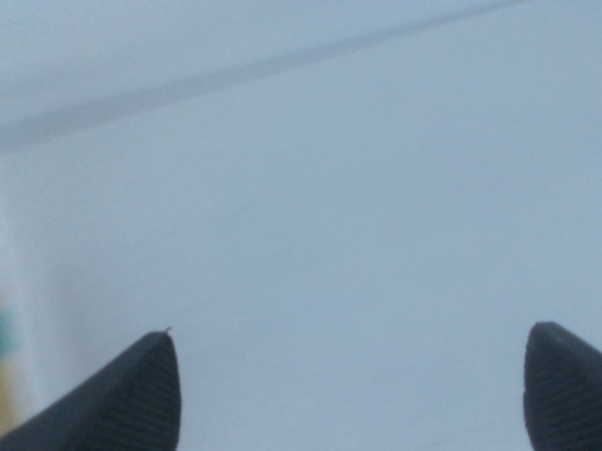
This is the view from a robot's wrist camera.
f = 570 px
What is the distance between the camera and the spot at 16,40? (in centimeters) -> 38.5cm
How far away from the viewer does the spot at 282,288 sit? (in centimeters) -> 44.3cm
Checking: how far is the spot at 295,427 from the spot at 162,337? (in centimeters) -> 32.2cm
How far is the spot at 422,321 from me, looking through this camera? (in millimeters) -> 437mm
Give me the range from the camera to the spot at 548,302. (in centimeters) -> 44.5cm
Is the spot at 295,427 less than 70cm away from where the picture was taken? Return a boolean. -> true
